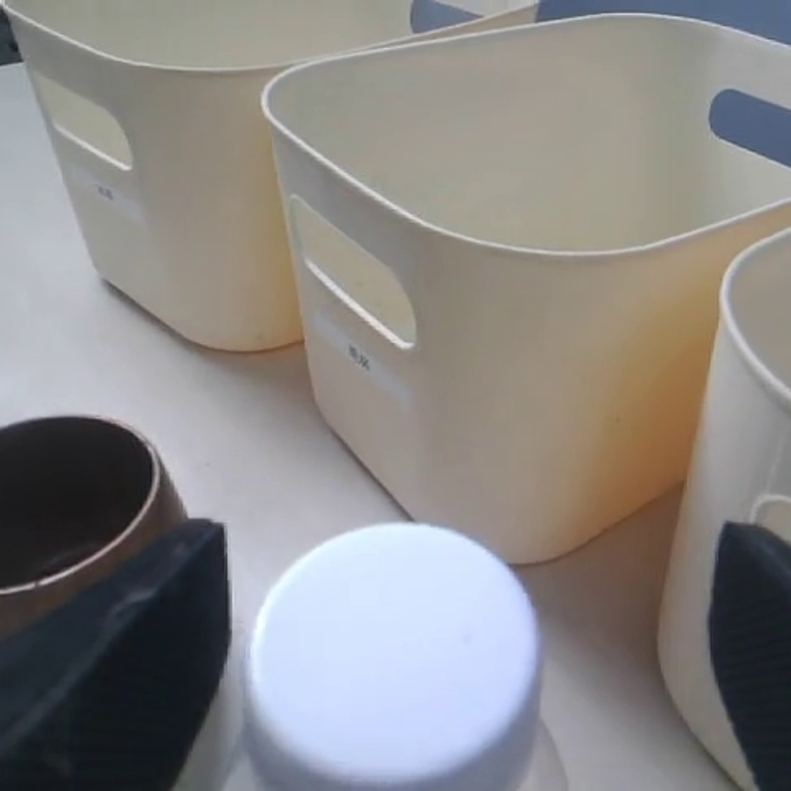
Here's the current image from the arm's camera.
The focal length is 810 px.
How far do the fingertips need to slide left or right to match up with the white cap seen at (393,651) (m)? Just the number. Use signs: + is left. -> 0.01
